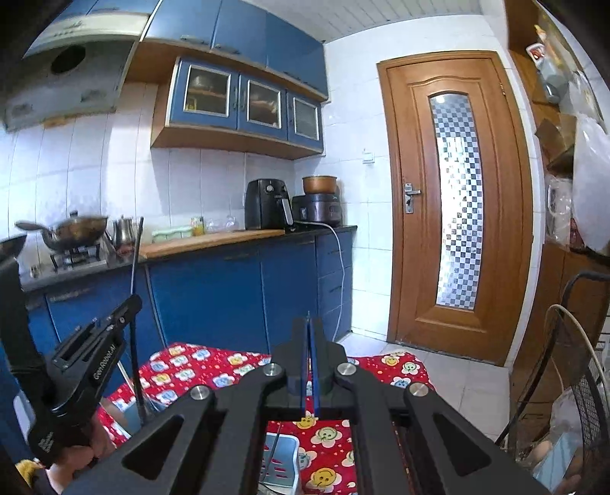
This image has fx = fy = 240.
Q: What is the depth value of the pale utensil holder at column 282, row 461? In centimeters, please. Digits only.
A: 17
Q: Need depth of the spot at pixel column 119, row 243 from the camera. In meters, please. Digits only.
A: 0.81
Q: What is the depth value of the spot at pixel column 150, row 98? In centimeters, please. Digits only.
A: 82
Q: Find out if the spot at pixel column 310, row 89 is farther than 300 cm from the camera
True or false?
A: False
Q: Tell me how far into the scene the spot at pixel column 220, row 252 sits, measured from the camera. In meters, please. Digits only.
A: 0.81
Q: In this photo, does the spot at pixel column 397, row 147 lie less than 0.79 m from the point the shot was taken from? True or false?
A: False
